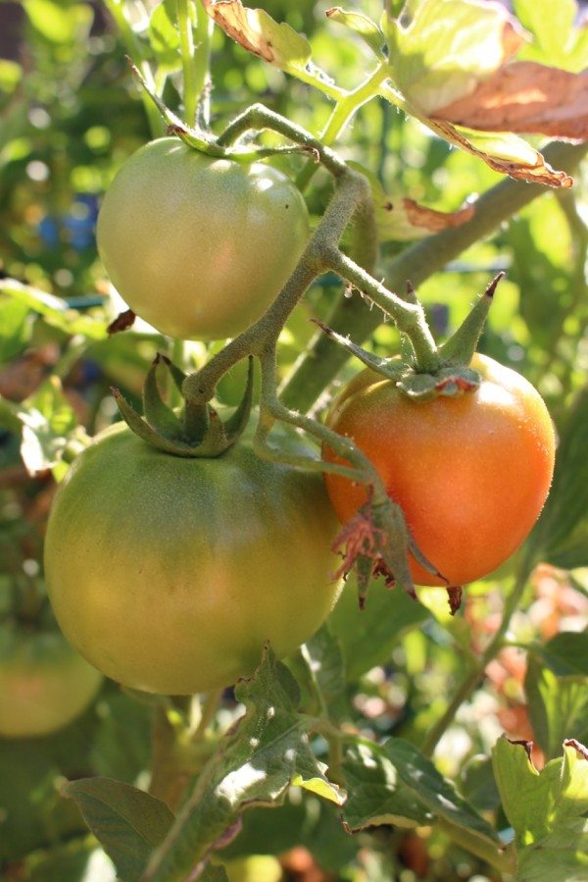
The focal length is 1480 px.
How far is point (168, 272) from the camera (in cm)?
34.6
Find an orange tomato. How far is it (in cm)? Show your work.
Pixel: (451, 465)
Endpoints: (333, 406), (541, 508)
Span in pixels = sqrt((541 - 333)^2 + (508 - 406)^2) = 232 px
True span ≈ 5.3 cm
Depth = focal length * true span / span in pixels = 1480 * 5.3 / 232 = 33.8 cm
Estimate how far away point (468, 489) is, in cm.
33.5
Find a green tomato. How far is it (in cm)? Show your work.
Pixel: (186, 562)
Endpoints: (45, 556), (333, 568)
Span in pixels = sqrt((333 - 45)^2 + (568 - 556)^2) = 288 px
True span ≈ 7.1 cm
Depth = focal length * true span / span in pixels = 1480 * 7.1 / 288 = 36.5 cm
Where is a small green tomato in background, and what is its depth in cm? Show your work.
Pixel: (199, 239)
Endpoints: (99, 216), (297, 261)
Span in pixels = sqrt((297 - 99)^2 + (261 - 216)^2) = 203 px
True span ≈ 4.8 cm
Depth = focal length * true span / span in pixels = 1480 * 4.8 / 203 = 35.0 cm
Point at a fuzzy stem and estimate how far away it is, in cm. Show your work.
Pixel: (477, 669)
Endpoints: (426, 753), (526, 569)
Span in pixels = sqrt((526 - 426)^2 + (753 - 569)^2) = 209 px
True span ≈ 6.8 cm
Depth = focal length * true span / span in pixels = 1480 * 6.8 / 209 = 48.2 cm
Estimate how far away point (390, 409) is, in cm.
34.3
